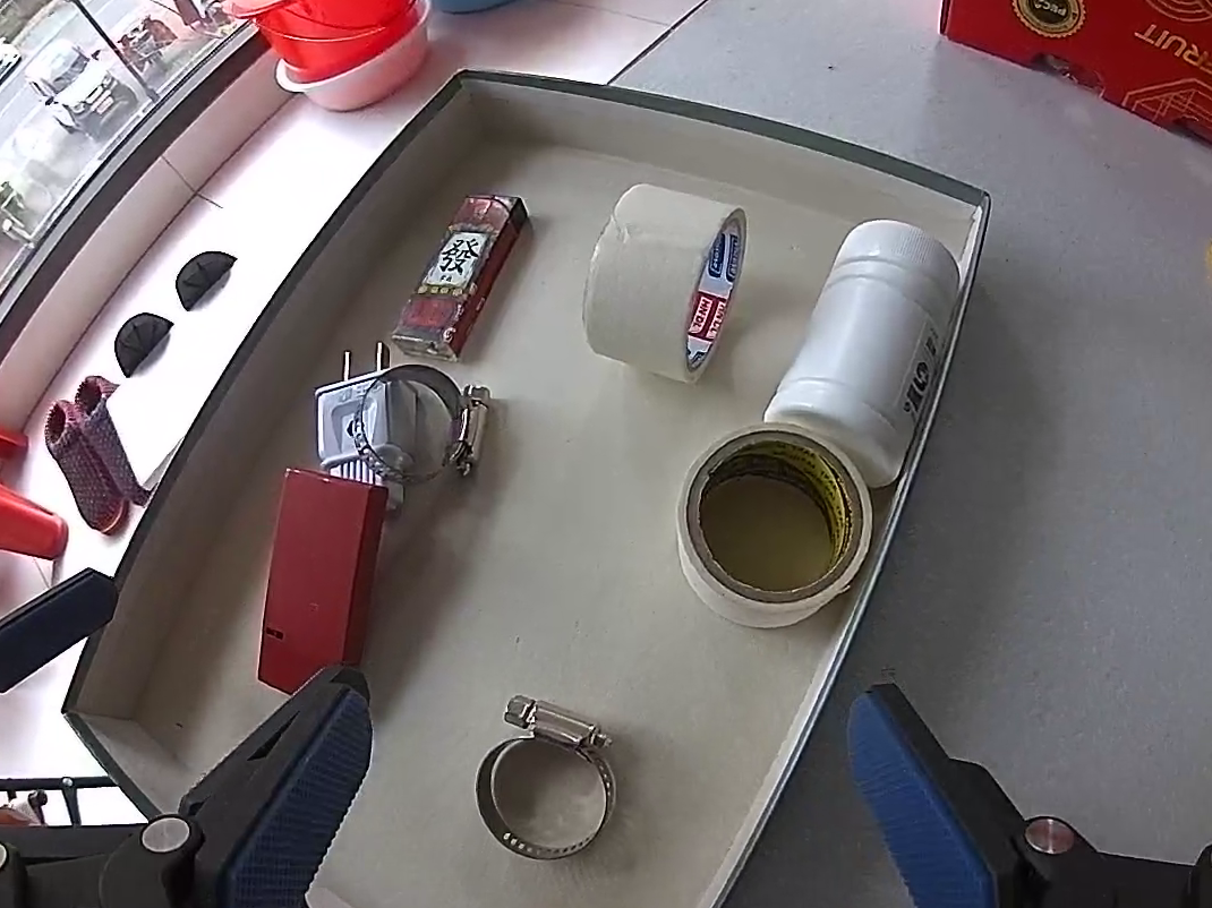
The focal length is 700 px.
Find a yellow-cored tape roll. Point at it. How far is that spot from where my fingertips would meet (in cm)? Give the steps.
Where the fingertips would meet: pixel (614, 695), depth ≈ 12.9 cm
Yellow-cored tape roll: pixel (773, 517), depth ≈ 19.3 cm
Forward = object depth - fingertip depth = 19.3 - 12.9 = 6.4 cm
Right of the fingertips ≈ 4.5 cm
Down from the fingertips ≈ -3.2 cm
Total distance = √(forward² + right² + down²) = √(6.4² + 4.5² + (-3.2)²) = 8.5 cm
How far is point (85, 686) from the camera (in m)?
0.184
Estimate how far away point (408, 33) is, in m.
1.033
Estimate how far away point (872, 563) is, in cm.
15.5
